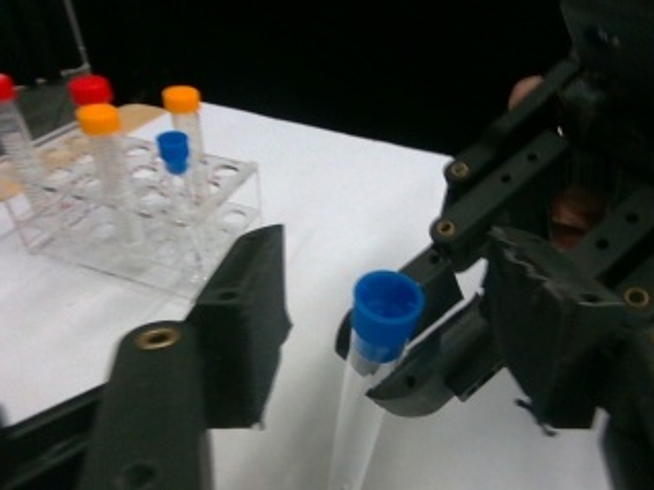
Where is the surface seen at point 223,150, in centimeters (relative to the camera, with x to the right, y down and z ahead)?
(-11.0, -10.1, 47.9)

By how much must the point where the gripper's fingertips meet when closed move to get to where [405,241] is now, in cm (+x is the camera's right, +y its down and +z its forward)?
(5.1, -1.0, 25.3)

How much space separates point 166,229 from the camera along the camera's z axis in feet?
0.91

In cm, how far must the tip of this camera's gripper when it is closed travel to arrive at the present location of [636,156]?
7.9

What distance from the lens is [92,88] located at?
0.877ft

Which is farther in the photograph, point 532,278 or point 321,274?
point 321,274

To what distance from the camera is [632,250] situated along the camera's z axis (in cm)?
10.8

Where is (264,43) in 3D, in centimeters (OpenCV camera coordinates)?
(-15.7, -51.0, 113.0)

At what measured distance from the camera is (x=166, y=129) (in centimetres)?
51.1

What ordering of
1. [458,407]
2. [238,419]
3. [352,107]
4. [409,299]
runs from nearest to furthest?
[238,419]
[409,299]
[458,407]
[352,107]

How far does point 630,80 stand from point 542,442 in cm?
19.2

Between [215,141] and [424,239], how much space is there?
0.863ft

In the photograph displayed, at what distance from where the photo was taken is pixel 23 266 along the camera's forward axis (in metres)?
0.33

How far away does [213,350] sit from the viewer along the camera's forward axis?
7.9cm

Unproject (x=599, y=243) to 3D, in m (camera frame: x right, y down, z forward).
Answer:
(0.071, 0.000, 0.112)

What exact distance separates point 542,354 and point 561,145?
91mm

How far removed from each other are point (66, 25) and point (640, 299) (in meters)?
2.71

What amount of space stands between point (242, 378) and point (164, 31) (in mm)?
1518

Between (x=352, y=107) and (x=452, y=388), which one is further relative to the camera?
(x=352, y=107)

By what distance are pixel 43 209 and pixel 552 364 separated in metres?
0.34

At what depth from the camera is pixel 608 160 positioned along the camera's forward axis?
0.421 feet

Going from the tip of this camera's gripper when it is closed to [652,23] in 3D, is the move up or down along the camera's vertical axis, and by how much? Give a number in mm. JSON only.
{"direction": "up", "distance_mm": 63}

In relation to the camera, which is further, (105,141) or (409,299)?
(105,141)

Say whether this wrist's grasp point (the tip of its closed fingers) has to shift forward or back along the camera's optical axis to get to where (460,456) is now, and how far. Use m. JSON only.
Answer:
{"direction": "forward", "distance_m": 0.114}

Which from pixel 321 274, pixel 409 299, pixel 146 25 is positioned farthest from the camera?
pixel 146 25

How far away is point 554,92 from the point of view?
14.3 cm

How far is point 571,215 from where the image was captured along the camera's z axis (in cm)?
14.8
